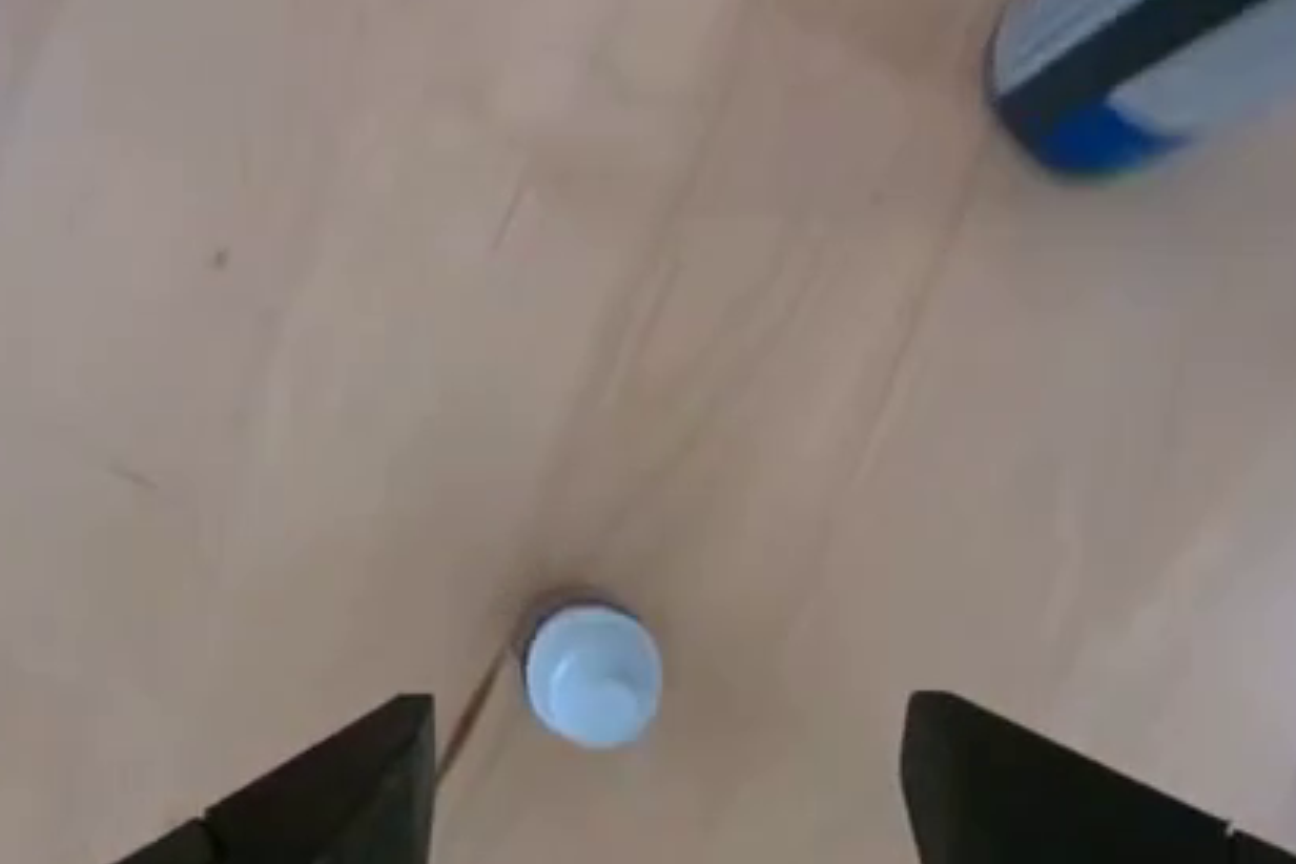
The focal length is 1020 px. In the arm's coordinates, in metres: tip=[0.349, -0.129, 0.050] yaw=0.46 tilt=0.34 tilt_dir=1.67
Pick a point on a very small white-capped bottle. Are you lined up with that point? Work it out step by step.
Very small white-capped bottle: at (588, 670)
Where the gripper would land: (606, 708)
Error right in the image ≈ -0.002 m
Error up in the image ≈ 0.004 m
Image right, in the arm's axes = (cos(yaw), sin(yaw)) = (cos(0.46), sin(0.46)) = (0.896, 0.444)
Image up, in the arm's axes = (-sin(yaw), cos(yaw)) = (-0.444, 0.896)
Move = error right * image right + error up * image up = -0.002 * (0.896, 0.444) + 0.004 * (-0.444, 0.896) = (-0.004, 0.003) m
New position = tip + move = (0.349, -0.129) + (-0.004, 0.003) = (0.345, -0.126) m
Length of the move = sqrt((-0.004)^2 + 0.003^2) = 0.005 m
Lined up (within 0.02 m)? 0.005 < 0.02, so yes
